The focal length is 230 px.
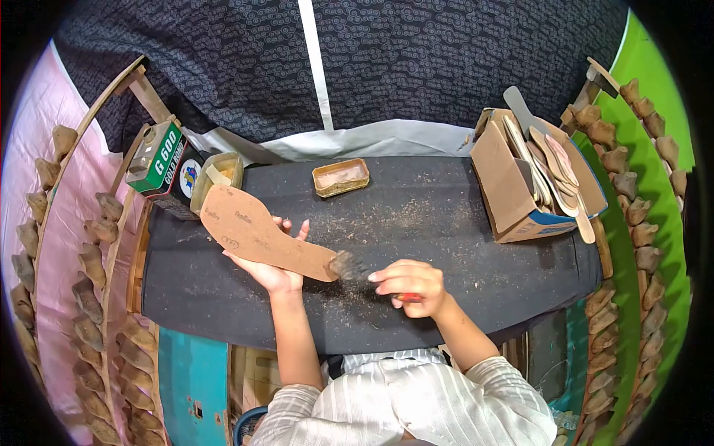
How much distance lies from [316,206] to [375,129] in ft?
1.212

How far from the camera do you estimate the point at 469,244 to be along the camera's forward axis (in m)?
0.480

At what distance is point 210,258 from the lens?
0.504 m

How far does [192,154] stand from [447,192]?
689mm

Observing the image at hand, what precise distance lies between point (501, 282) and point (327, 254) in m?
0.406

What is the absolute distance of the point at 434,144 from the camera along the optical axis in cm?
79.1

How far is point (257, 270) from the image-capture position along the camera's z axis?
1.003 feet

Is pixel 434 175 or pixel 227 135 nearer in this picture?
pixel 434 175

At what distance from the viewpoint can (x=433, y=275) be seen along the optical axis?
0.866 ft

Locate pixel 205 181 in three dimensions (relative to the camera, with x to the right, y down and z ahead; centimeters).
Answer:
(-40.9, -12.1, 54.8)

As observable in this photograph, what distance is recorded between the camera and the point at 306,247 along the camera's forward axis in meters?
0.341

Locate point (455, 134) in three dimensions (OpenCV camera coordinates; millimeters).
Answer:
(377, -325, 724)

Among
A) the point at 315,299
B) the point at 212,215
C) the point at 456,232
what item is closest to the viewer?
the point at 212,215

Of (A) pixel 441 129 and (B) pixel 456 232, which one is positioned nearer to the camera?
(B) pixel 456 232

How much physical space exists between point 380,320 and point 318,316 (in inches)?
4.89

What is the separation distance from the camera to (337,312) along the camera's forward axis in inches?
17.27

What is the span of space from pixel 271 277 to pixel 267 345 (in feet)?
0.716

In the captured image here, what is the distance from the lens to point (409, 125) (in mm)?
721

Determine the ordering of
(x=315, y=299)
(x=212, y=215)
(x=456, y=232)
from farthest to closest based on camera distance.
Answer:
(x=456, y=232), (x=315, y=299), (x=212, y=215)

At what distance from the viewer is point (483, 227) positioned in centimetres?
51.2

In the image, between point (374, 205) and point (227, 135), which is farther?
point (227, 135)

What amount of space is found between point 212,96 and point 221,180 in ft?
0.902

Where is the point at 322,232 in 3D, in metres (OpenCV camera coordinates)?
(-0.065, 0.021, 0.537)
